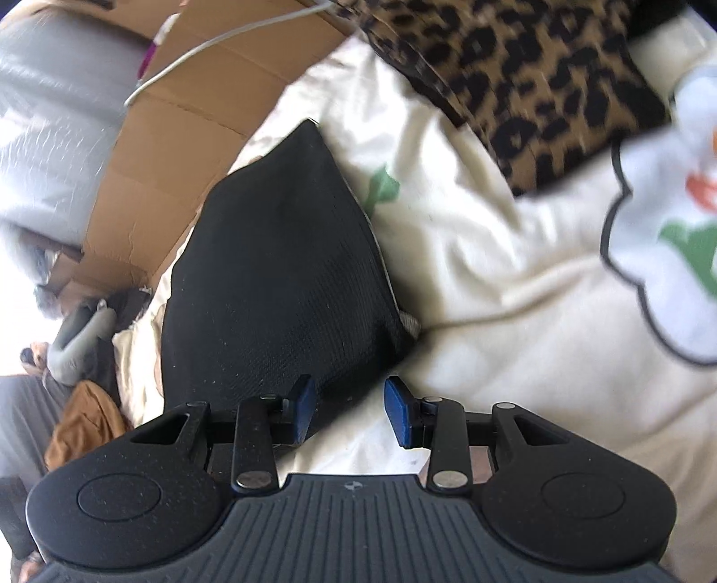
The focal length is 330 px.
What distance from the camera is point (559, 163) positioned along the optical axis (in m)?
0.11

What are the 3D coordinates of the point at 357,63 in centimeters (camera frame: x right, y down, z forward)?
(0.3, -24.5, 27.6)

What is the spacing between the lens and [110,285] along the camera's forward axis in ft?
2.45

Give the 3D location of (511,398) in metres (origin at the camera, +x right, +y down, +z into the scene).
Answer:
(0.063, 0.037, 0.121)

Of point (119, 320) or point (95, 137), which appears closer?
point (95, 137)

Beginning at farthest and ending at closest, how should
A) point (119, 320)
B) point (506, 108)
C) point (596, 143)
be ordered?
point (119, 320) → point (506, 108) → point (596, 143)

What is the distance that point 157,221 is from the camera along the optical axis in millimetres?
606

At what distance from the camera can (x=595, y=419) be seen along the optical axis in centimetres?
9.5

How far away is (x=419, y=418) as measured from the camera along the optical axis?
0.316 feet

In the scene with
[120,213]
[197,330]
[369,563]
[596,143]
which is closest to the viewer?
[369,563]

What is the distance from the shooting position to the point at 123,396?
0.57m

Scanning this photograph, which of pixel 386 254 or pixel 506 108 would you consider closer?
pixel 506 108

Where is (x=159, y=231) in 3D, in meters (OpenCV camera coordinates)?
(-0.427, -0.162, 0.631)

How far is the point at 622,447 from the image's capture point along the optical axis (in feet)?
0.28

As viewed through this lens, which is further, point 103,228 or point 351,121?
point 103,228

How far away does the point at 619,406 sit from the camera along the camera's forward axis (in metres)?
0.09

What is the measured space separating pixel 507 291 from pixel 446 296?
0.03 metres

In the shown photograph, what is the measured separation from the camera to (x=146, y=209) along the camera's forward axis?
1.867 ft

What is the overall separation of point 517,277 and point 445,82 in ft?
0.37

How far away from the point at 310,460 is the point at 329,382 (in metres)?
0.07

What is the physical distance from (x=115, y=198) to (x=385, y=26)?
2.063 feet

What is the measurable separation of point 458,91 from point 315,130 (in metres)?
0.14

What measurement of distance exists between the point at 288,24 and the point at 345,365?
0.42 meters
